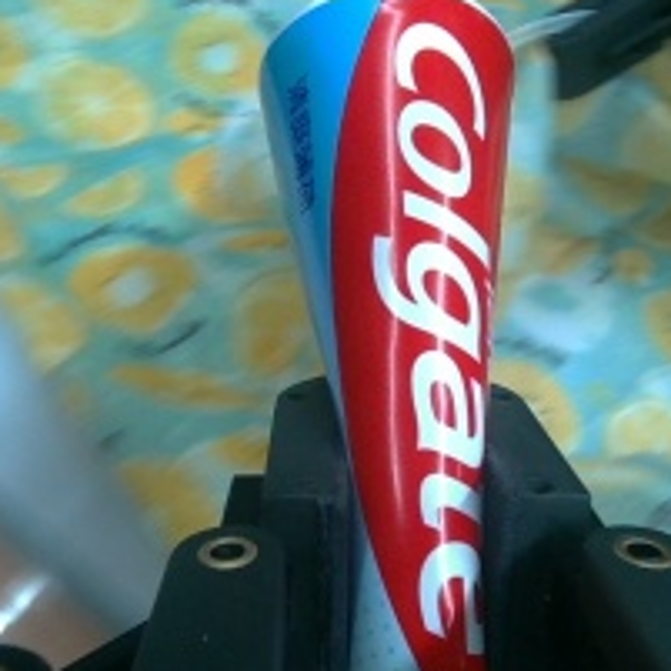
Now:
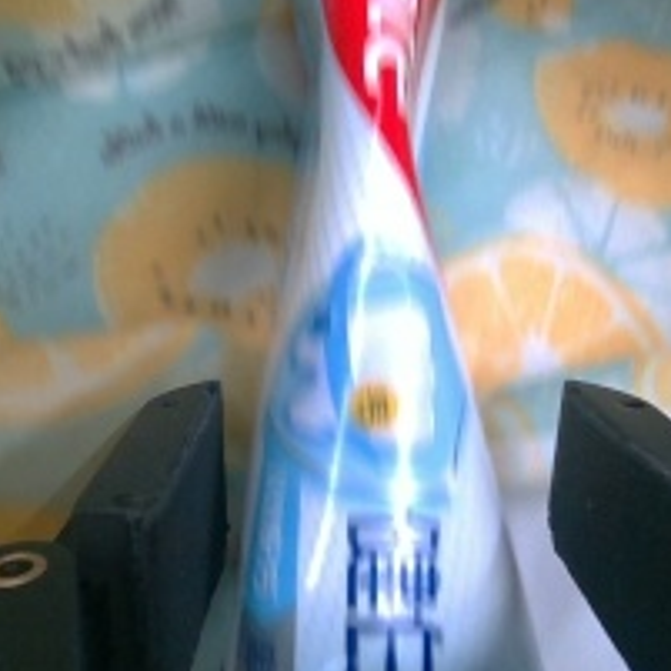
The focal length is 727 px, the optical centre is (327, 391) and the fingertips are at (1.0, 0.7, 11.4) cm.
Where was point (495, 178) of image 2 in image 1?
[628, 367]
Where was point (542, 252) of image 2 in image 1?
[657, 404]
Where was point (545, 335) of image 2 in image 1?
[666, 445]
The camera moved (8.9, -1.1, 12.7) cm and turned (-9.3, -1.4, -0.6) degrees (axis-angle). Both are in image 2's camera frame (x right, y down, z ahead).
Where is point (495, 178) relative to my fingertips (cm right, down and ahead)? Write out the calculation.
Same point in image 1: (628, 367)
Lens distortion: small
Corrected for the turn = (628, 367) rotated by (9.3, 1.4, 0.6) degrees = (656, 250)
Disparity in x = 656 - 495 = 161 px
Pixels from centre = 656 - 327 = 329 px
Depth = (focal length · move right - pixels from centre · move ahead) / disparity = (727 · 8.9 - 329 · 12.7) / 161 = (6470.3 - 4178.3) / 161 = 2292 / 161 = 14.2 cm
Right of the camera = (x - centre x) · depth / focal length = (495 - 327) · 14.2 / 727 = 3.3 cm
Down from the camera = (y - centre y) · depth / focal length = (178 - 391) · 14.2 / 727 = -4.2 cm
From the fingertips = (right, down, depth) - fingertips = (3.3, -4.2, 14.2) - (1.0, 0.7, 11.4) = (2.3, -4.9, 2.8) cm
Between the fingers? no
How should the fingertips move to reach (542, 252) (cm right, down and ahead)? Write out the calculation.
Same point in image 1: (657, 404)
Lens distortion: small
Corrected for the turn = (657, 404) rotated by (9.3, 1.4, 0.6) degrees = (683, 288)
Disparity in x = 683 - 542 = 141 px
Pixels from centre = 683 - 327 = 356 px
Depth = (focal length · move right - pixels from centre · move ahead) / disparity = (727 · 8.9 - 356 · 12.7) / 141 = (6470.3 - 4521.2) / 141 = 1949.1 / 141 = 13.8 cm
Right of the camera = (x - centre x) · depth / focal length = (542 - 327) · 13.8 / 727 = 4.1 cm
Down from the camera = (y - centre y) · depth / focal length = (252 - 391) · 13.8 / 727 = -2.6 cm
From the fingertips = (right, down, depth) - fingertips = (4.1, -2.6, 13.8) - (1.0, 0.7, 11.4) = (3.1, -3.3, 2.4) cm
Between the fingers? no
